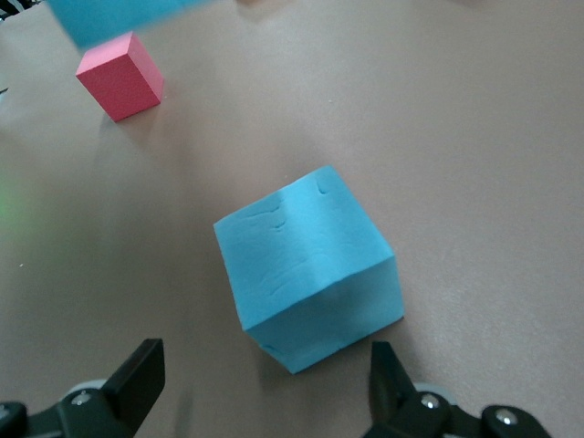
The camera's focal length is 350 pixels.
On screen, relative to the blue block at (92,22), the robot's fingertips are lower.
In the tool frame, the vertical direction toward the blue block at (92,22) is up.
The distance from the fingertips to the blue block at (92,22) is 0.21 m.
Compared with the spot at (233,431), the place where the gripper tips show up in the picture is higher.
